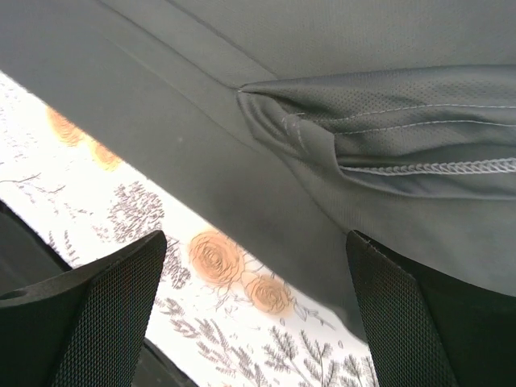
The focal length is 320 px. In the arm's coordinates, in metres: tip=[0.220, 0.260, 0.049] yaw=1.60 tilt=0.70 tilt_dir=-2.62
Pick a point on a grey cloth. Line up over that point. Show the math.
Grey cloth: at (147, 74)
Spot straight below the gripper: (279, 214)
Offset right in the image ≈ -0.083 m
Offset up in the image ≈ 0.078 m
Image right, in the arm's axes = (cos(yaw), sin(yaw)) = (cos(1.60), sin(1.60)) = (-0.029, 1.000)
Image up, in the arm's axes = (-sin(yaw), cos(yaw)) = (-1.000, -0.029)
Move = offset right · image right + offset up · image up = -0.083 · (-0.029, 1.000) + 0.078 · (-1.000, -0.029) = (-0.076, -0.085) m
Target = tip + move = (0.220, 0.260) + (-0.076, -0.085) = (0.144, 0.175) m
Length of the move = √((-0.076)² + (-0.085)²) = 0.114 m
Lined up to begin with (within 0.02 m)? 0.114 ≥ 0.02, so no
